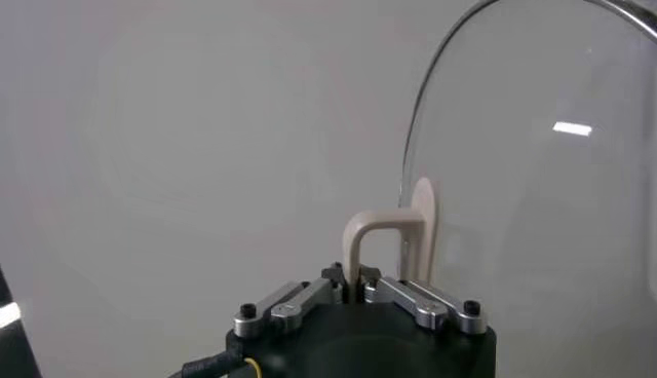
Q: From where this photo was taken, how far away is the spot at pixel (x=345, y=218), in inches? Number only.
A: 24.4
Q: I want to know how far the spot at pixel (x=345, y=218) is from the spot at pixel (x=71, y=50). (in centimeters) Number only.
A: 65.6
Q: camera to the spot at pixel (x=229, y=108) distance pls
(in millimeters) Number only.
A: 628
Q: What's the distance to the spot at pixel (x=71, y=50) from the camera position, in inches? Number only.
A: 27.1
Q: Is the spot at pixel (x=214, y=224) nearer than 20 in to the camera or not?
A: no
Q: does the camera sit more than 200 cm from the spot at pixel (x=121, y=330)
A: no
